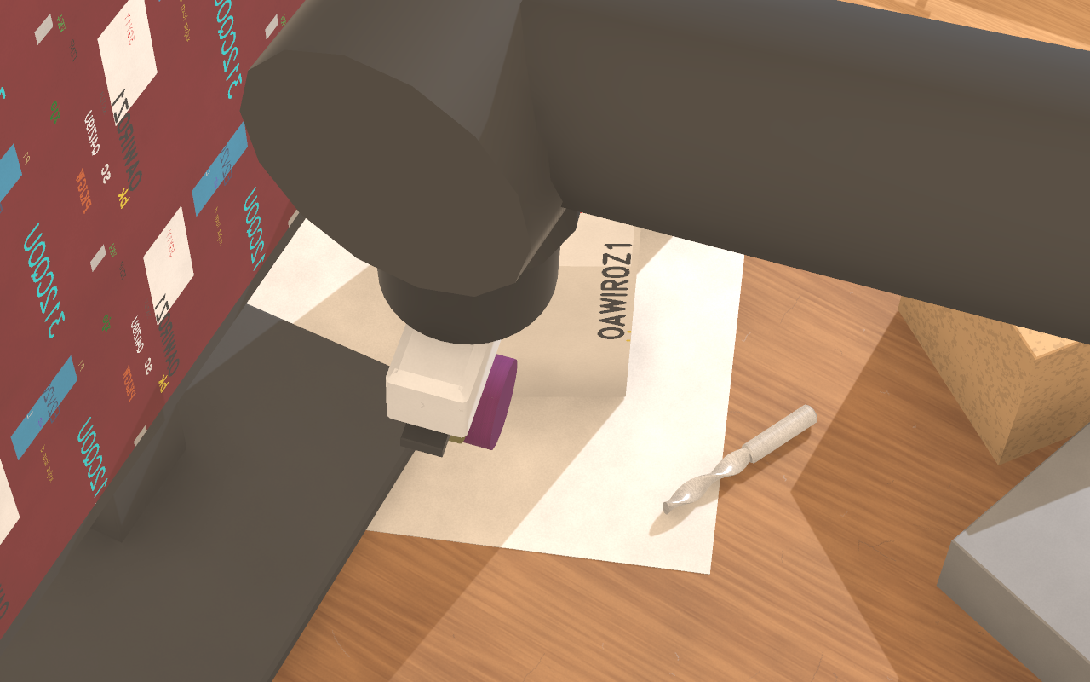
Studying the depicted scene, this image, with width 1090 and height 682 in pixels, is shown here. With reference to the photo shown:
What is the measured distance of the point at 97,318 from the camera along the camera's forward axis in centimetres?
89.8

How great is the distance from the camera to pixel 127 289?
913mm

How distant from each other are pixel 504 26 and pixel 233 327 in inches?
17.56

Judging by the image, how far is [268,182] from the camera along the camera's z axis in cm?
100.5

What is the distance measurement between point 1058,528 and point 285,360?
1.181 feet

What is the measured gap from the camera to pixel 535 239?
702mm

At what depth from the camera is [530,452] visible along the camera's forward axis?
1.082m

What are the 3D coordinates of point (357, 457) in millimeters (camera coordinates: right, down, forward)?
(-85, 53, 1067)

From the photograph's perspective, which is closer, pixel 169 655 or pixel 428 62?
pixel 428 62

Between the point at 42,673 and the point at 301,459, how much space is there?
150 millimetres

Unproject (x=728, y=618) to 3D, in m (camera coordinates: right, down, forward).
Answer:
(0.081, 0.123, 1.037)

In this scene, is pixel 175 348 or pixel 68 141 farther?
pixel 175 348

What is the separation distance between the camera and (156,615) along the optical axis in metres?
1.020

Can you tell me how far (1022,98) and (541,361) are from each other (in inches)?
18.59

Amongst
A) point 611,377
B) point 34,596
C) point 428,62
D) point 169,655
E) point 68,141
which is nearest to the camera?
point 428,62

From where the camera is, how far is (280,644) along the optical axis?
1.014m

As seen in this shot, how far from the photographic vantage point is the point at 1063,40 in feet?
7.271

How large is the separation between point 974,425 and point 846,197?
1.543 feet

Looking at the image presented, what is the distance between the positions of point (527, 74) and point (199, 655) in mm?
413

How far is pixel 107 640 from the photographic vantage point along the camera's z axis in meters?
1.013

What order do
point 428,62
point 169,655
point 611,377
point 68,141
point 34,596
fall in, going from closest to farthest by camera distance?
point 428,62 → point 68,141 → point 34,596 → point 169,655 → point 611,377

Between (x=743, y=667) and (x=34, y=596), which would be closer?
(x=34, y=596)

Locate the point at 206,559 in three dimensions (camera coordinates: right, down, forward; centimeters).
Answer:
(-15.0, 9.6, 103.6)
